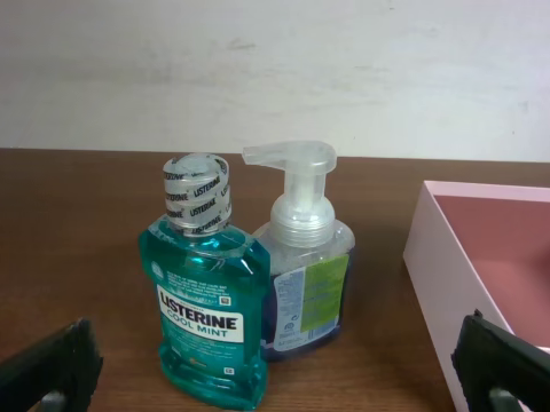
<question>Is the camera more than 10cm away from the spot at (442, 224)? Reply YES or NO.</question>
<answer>YES</answer>
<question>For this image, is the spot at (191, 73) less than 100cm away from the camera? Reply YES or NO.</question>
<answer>YES</answer>
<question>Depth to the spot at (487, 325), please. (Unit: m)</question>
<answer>approximately 0.084m</answer>
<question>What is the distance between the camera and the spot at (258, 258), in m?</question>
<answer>approximately 0.194m</answer>
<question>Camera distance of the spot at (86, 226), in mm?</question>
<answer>approximately 435mm</answer>
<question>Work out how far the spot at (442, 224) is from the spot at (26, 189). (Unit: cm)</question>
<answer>approximately 51.7cm</answer>
